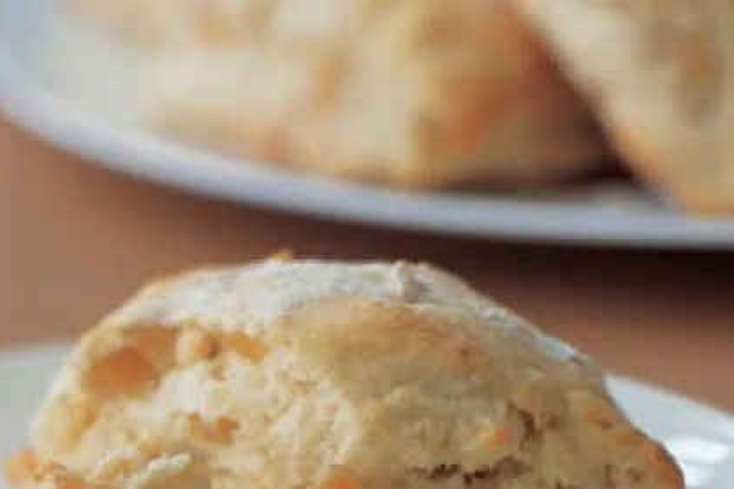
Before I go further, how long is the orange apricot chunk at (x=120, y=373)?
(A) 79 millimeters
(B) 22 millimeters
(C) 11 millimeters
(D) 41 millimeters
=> C
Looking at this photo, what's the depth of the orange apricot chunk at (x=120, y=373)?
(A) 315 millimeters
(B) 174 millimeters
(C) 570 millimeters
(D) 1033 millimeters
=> C
